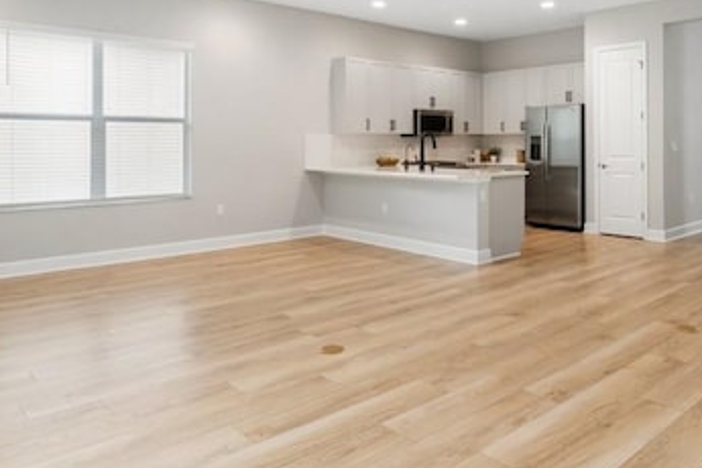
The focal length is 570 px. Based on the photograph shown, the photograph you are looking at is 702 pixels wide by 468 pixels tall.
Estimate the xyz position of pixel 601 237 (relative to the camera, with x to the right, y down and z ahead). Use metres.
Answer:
(3.24, 0.04, 6.96)

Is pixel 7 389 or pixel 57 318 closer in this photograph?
pixel 7 389

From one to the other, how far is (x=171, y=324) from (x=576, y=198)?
17.9 feet

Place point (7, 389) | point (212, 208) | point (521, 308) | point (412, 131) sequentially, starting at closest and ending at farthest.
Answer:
point (7, 389), point (521, 308), point (212, 208), point (412, 131)

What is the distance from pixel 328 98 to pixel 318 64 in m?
0.47

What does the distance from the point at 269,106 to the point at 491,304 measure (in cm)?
410

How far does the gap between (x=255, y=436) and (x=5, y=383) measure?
1535 millimetres

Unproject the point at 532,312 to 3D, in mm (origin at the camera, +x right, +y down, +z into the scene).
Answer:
(1315, 555, 4012)

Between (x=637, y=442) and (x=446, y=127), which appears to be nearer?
(x=637, y=442)

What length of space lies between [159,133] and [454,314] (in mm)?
4071

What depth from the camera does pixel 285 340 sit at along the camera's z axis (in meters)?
3.72

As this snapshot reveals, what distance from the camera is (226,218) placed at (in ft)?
22.9

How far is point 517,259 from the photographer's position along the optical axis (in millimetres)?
5796

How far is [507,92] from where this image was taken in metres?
8.64

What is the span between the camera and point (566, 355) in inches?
126

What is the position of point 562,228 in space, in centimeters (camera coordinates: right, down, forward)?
(300, -7, 767)

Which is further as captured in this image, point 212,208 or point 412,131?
point 412,131

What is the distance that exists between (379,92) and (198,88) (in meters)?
2.45

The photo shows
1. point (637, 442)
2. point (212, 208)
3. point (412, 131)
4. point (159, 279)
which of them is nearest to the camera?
point (637, 442)

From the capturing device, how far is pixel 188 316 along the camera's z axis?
432cm

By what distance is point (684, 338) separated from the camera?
10.9ft

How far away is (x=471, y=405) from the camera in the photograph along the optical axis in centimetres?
267

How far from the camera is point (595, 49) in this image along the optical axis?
678 cm
